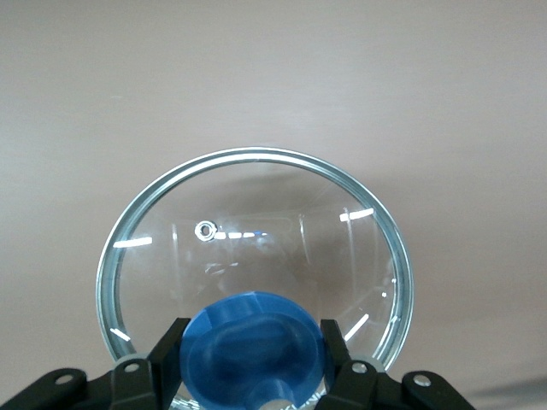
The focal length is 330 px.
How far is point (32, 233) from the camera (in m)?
0.35
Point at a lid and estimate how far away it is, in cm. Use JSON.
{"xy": [274, 221], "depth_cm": 32.9}
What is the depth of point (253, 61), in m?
0.31
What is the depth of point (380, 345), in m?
0.20
